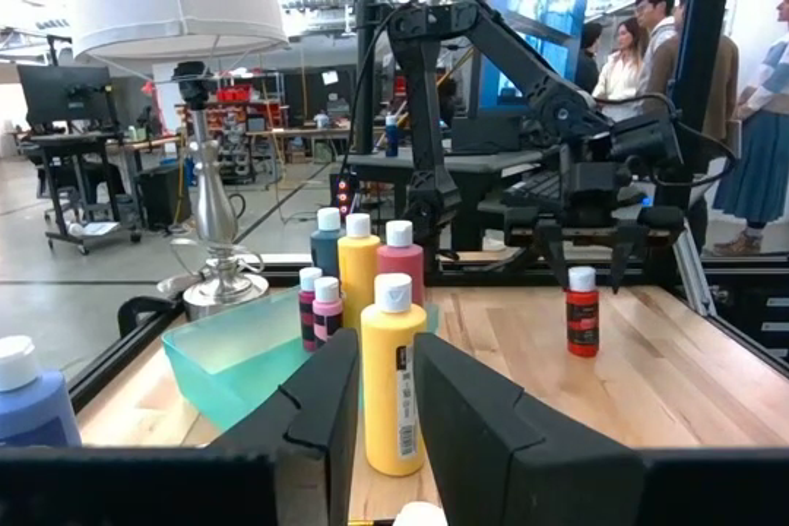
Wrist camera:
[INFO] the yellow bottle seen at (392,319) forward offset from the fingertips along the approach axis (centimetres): 21.6
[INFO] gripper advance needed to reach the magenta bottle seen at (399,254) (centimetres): 36.1
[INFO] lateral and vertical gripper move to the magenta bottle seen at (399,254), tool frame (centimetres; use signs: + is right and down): (+4.6, +9.7)
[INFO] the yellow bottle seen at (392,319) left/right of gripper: right
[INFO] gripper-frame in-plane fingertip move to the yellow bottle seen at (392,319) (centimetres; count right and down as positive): (+2.5, +9.8)
